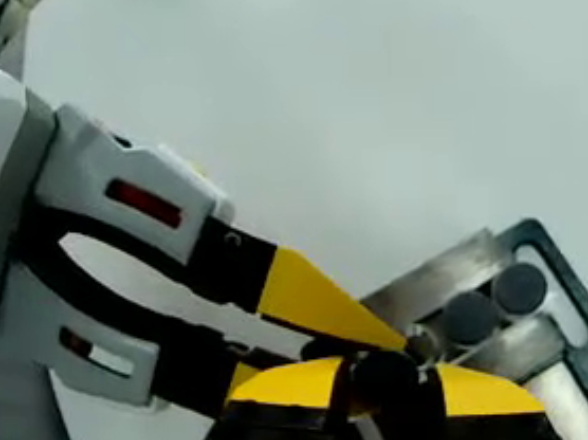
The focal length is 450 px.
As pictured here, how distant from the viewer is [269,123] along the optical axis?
28.3 cm

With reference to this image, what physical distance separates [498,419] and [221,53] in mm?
313

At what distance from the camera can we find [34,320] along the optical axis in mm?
121

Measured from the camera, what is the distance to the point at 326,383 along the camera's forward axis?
9.8cm

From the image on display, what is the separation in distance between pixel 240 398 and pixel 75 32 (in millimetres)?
487

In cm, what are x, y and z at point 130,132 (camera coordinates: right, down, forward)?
(-13.1, -6.4, 33.4)

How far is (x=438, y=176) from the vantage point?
0.749ft

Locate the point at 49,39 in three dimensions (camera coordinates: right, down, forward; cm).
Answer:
(-31.3, -20.3, 46.5)

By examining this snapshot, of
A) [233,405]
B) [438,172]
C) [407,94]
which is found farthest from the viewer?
[407,94]

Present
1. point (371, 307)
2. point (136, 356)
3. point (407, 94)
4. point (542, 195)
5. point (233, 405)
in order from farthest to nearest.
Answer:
point (407, 94), point (542, 195), point (371, 307), point (136, 356), point (233, 405)

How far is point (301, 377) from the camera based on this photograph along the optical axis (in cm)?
10.1

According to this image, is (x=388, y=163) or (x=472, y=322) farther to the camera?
(x=388, y=163)

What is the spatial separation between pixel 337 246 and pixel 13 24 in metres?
2.954

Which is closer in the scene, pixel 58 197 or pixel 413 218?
pixel 58 197

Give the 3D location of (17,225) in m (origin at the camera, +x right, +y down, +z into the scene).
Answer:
(-0.085, 0.005, 0.119)

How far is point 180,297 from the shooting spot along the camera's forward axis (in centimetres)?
26.5

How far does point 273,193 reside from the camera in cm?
26.4

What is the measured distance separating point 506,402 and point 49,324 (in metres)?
0.125

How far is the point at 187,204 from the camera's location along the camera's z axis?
12.7 cm

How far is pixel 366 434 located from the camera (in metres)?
0.200

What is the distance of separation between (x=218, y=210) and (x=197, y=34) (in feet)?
0.877

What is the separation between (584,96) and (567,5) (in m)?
0.075

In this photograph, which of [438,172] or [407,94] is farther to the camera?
[407,94]
